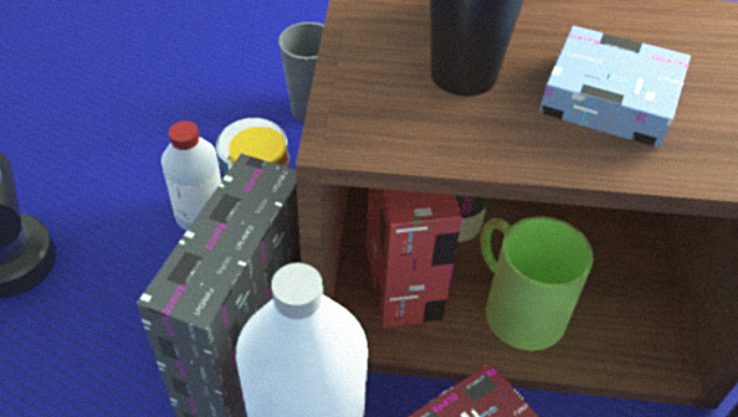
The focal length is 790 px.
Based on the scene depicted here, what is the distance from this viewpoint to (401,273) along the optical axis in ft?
2.37

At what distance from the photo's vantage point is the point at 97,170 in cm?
93.9

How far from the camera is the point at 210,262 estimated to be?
1.973ft

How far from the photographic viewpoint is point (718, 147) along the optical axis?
581mm

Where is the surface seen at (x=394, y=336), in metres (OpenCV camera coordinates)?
(0.025, 0.128, 0.784)

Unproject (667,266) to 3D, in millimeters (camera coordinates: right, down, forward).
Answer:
(315, 61, 852)

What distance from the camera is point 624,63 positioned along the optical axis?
59.3 cm

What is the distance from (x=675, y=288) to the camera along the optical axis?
834mm

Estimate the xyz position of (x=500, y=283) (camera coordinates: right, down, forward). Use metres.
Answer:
(0.122, 0.070, 0.742)

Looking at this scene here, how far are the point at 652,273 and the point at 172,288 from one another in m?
0.52

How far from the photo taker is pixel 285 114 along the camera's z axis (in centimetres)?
101.2

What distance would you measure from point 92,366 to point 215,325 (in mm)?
261

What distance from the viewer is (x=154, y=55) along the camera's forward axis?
1083 millimetres

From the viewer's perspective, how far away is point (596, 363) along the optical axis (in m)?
0.77
